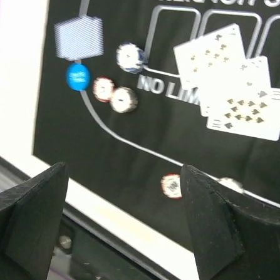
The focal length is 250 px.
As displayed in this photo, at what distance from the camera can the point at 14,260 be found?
0.079 metres

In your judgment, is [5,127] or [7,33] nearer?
[7,33]

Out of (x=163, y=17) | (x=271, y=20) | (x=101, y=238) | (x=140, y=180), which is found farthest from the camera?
(x=101, y=238)

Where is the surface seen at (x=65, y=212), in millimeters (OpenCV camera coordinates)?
(-167, 162, 549)

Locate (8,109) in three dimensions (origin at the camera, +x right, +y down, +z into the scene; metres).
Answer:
(-0.334, -0.078, 0.611)

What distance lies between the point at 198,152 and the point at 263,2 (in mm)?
203

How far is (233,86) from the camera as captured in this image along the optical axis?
0.326m

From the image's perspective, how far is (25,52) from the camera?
1.790ft

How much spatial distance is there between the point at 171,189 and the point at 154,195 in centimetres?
3.7

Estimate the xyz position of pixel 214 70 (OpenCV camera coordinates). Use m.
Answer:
(0.100, -0.093, 0.336)

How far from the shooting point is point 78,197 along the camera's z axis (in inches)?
20.40

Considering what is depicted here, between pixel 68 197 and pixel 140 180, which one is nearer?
pixel 140 180

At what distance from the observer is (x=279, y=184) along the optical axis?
31.3cm

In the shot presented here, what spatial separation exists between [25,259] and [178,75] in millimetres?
323

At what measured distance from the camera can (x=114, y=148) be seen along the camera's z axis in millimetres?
446

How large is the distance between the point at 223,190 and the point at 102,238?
450 millimetres

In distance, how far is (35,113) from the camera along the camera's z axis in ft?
1.824

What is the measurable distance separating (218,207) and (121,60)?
0.340 meters

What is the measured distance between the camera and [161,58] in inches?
14.70

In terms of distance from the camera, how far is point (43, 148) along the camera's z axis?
0.560 m

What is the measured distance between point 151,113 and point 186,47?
111 millimetres

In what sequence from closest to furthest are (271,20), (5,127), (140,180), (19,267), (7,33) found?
1. (19,267)
2. (271,20)
3. (140,180)
4. (7,33)
5. (5,127)

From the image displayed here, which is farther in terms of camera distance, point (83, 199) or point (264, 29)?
point (83, 199)
